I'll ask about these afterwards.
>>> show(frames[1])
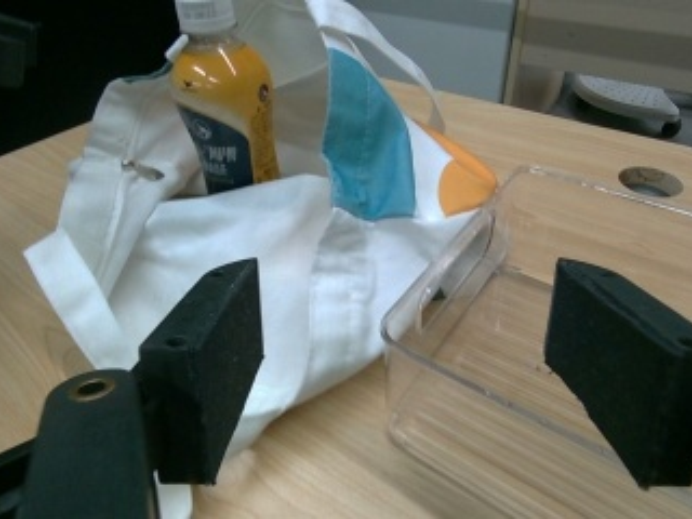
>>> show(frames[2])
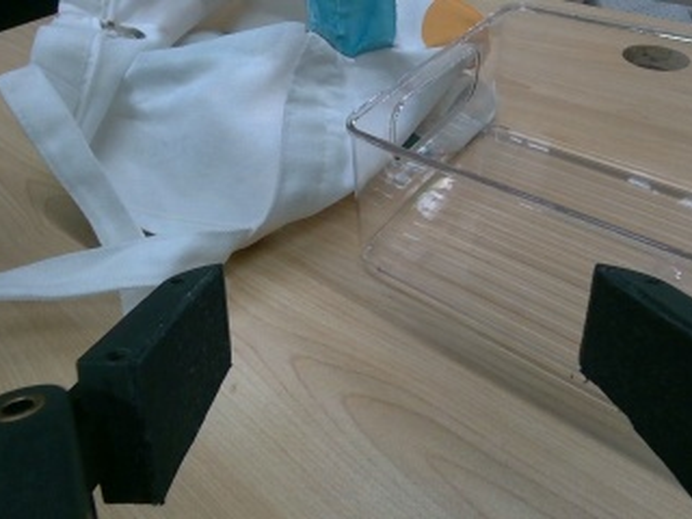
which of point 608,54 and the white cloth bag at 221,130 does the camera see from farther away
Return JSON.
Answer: {"estimate": "point 608,54"}
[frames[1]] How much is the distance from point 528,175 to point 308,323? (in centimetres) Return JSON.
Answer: {"estimate_cm": 15.3}
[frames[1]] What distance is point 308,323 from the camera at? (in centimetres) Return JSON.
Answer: {"estimate_cm": 23.2}
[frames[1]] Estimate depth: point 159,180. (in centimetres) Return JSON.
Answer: {"estimate_cm": 34.3}
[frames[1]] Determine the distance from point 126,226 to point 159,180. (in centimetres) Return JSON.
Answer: {"estimate_cm": 5.5}
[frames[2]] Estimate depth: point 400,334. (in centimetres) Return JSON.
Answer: {"estimate_cm": 20.6}
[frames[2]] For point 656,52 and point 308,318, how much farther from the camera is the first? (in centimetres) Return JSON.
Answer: {"estimate_cm": 16.1}
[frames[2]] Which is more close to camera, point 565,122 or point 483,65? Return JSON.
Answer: {"estimate": "point 483,65"}
